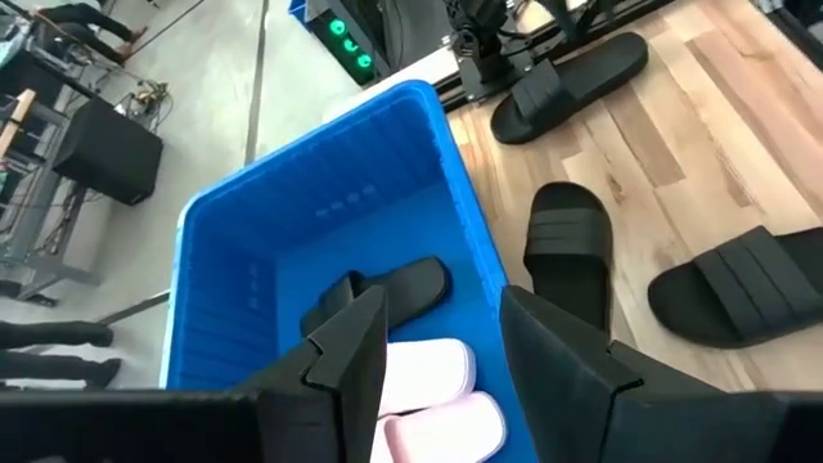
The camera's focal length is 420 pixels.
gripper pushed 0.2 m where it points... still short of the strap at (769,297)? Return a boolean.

True

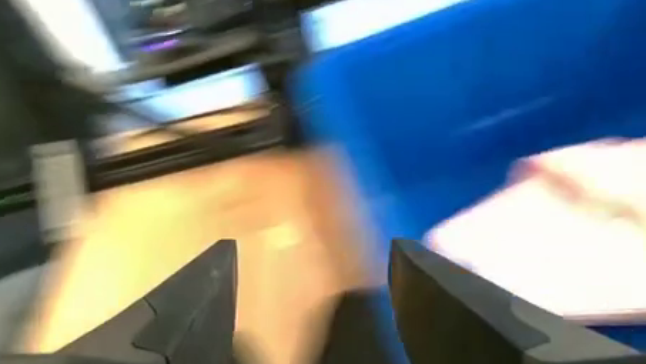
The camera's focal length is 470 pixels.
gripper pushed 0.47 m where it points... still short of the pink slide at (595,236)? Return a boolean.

False

